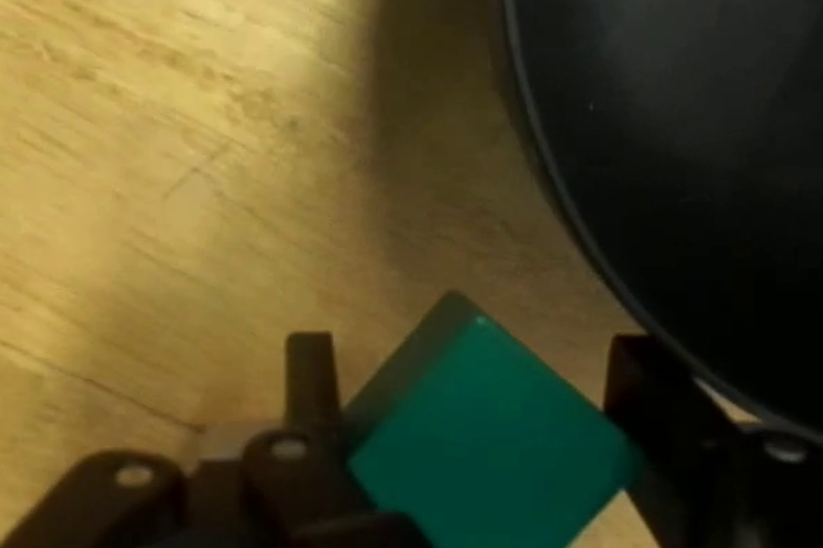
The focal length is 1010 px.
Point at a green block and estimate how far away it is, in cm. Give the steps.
Pixel: (488, 455)
Opposite edges: (384, 366), (576, 535)
Apparent size = √((576 - 384)² + (535 - 366)²) = 256 px
Real size ≈ 3.9 cm
Depth = focal length × real size / apparent size = 1010 × 3.9 / 256 = 15.4 cm
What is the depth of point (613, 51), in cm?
20.1
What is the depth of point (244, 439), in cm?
22.3
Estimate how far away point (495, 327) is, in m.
0.153
